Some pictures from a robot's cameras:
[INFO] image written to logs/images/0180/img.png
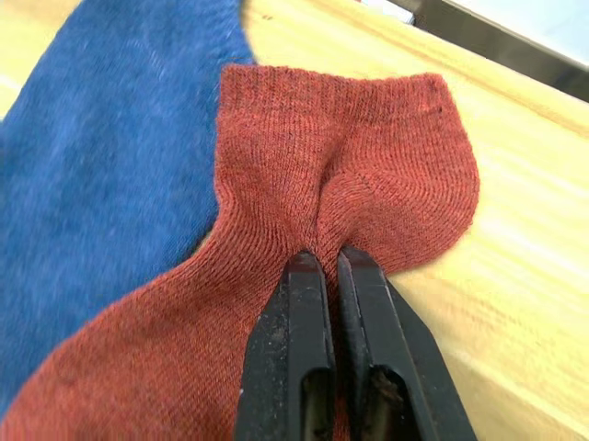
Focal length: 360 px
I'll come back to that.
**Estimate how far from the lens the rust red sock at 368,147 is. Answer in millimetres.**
113 mm from the camera.

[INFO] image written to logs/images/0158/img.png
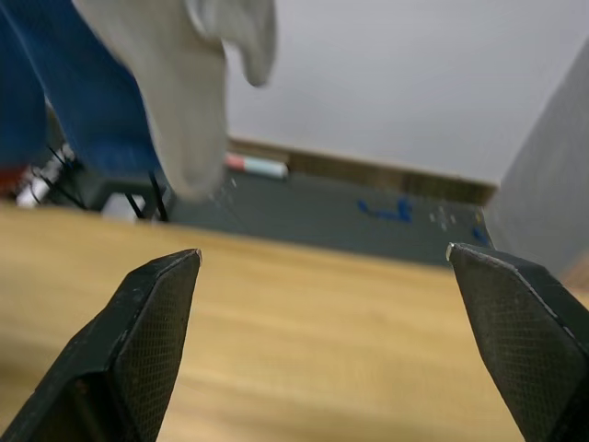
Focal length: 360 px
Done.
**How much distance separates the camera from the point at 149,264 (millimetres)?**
Approximately 81 mm.

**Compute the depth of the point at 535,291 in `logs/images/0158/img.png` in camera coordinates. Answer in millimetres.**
Roughly 68 mm from the viewpoint.

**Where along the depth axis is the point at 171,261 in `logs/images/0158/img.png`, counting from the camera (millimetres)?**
Close to 86 mm.

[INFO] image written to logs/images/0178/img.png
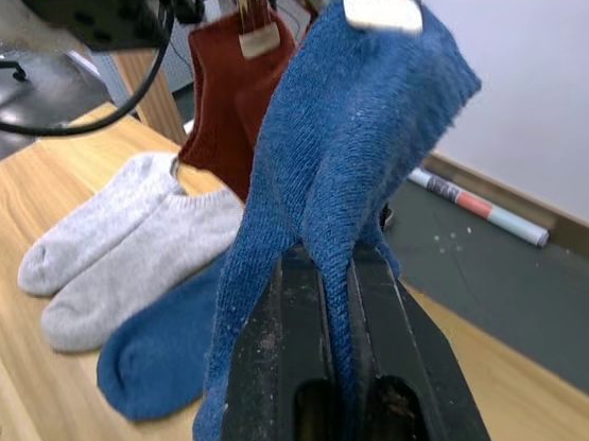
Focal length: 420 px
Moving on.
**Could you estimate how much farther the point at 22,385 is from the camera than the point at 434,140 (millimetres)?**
I'd say 206 mm.

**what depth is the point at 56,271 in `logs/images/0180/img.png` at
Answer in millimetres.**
Roughly 103 mm from the viewpoint.

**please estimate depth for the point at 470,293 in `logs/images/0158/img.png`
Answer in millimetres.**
The depth is 94 mm.

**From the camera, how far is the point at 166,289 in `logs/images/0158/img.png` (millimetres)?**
77 mm from the camera.

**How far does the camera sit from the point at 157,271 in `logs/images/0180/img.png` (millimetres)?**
That's 99 mm.

